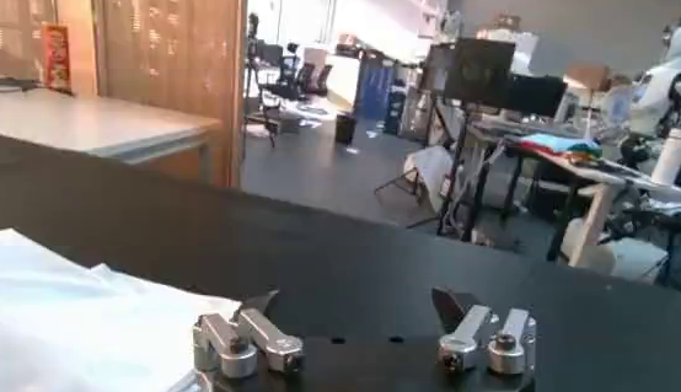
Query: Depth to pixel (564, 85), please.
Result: around 3.84m
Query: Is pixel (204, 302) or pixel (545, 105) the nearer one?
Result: pixel (204, 302)
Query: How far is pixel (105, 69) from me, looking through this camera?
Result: around 1.50m
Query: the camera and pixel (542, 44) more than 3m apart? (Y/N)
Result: Y
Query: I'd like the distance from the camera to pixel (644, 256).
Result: around 2.54m
